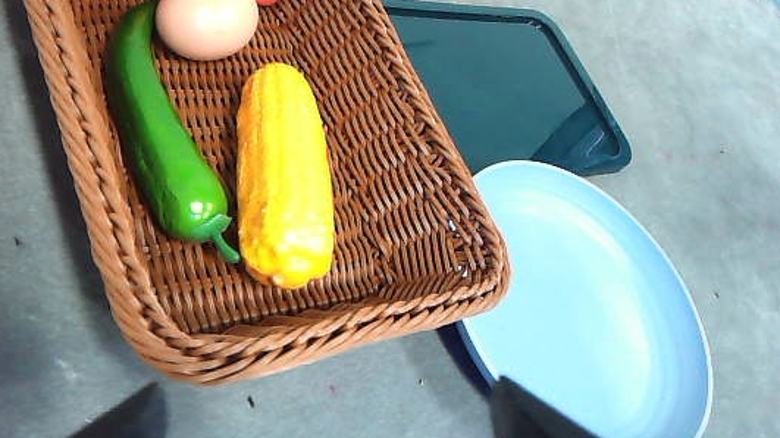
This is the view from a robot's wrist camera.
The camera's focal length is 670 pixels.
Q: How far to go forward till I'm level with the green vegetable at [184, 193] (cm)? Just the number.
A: 17.9
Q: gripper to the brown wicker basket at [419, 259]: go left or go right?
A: right
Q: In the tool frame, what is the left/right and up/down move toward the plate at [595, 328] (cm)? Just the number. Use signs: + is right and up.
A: [16.8, -13.4]
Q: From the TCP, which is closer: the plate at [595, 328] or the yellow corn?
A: yellow corn
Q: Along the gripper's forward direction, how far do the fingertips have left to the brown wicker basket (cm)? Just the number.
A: 22.4
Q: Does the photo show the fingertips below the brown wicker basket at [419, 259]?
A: yes
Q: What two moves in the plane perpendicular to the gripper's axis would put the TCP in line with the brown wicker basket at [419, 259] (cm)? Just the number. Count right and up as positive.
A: [4.6, -6.4]
